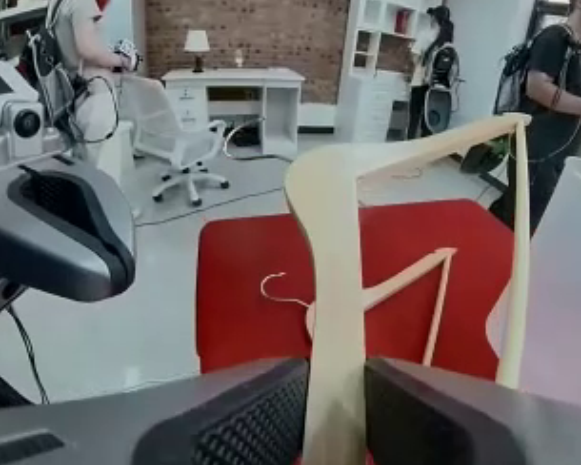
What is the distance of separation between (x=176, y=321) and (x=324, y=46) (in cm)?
310.3

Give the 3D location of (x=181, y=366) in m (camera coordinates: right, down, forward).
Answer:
(-0.462, 0.557, 1.146)

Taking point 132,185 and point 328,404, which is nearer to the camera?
point 328,404

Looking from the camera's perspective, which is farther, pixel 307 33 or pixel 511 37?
pixel 307 33

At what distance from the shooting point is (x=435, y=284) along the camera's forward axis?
1.283 ft

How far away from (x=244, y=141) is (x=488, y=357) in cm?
307.2

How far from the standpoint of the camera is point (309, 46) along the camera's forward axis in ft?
9.43

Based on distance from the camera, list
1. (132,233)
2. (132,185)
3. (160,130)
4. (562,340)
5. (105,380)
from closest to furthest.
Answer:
(132,233) < (562,340) < (105,380) < (160,130) < (132,185)

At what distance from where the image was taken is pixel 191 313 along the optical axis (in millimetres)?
1363

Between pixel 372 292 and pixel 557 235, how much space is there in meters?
0.23

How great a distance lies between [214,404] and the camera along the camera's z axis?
7.3cm

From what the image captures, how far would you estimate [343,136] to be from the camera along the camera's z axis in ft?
10.57

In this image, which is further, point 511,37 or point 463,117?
point 463,117

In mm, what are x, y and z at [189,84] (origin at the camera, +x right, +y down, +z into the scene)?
(-905, -1256, 2310)

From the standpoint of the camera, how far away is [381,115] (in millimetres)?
2877

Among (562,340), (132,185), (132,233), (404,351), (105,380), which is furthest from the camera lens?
(132,185)

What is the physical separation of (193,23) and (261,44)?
29.43 inches

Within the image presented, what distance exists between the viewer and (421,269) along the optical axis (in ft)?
1.30

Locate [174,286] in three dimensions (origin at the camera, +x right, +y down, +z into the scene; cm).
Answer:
(-60.8, 28.3, 148.4)

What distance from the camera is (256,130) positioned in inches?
125.62

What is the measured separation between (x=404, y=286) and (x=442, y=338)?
0.09m

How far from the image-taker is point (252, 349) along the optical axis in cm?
31.7

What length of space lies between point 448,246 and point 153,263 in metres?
1.55
